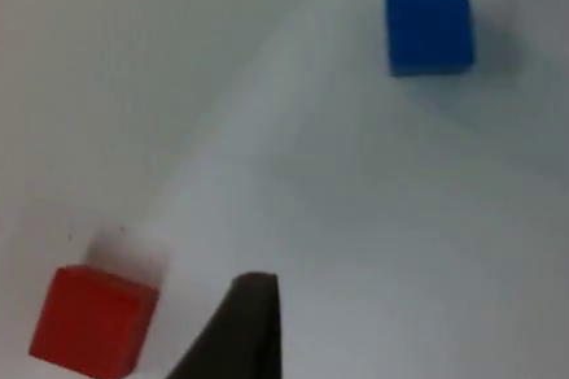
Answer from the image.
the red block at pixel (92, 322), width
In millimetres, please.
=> Looks like 37 millimeters.
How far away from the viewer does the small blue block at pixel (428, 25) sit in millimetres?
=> 270 millimeters, roughly.
